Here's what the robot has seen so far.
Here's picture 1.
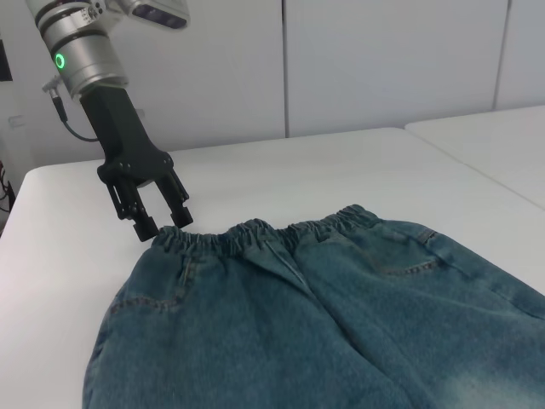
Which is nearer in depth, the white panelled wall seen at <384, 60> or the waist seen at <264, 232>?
Pretty sure it's the waist.
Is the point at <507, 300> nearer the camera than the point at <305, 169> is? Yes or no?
yes
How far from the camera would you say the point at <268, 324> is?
About 42.1cm.
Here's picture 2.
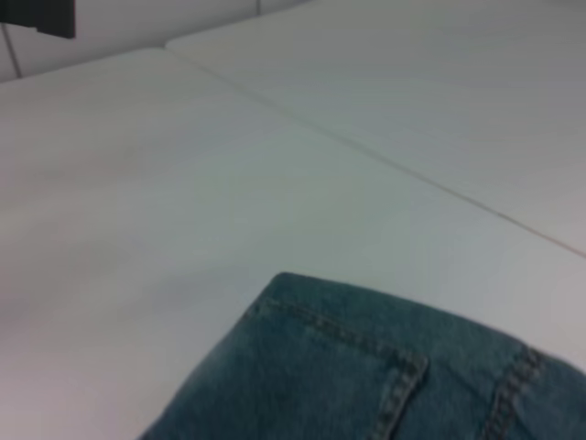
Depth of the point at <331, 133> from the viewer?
Close to 58.6cm.
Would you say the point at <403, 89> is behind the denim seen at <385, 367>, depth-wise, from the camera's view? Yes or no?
yes
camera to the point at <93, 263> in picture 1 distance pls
Approximately 52.2cm.
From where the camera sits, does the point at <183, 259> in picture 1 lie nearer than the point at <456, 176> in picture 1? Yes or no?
yes
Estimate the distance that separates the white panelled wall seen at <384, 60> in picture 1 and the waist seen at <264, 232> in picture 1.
The distance is about 45.8cm.
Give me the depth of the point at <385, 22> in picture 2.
It's 88.8cm away.
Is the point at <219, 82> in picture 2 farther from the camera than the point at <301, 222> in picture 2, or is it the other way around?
The point at <219, 82> in picture 2 is further away.
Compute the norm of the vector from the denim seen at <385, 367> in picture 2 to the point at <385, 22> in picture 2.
roughly 72.5cm
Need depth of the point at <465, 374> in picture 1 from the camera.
About 36.0cm.
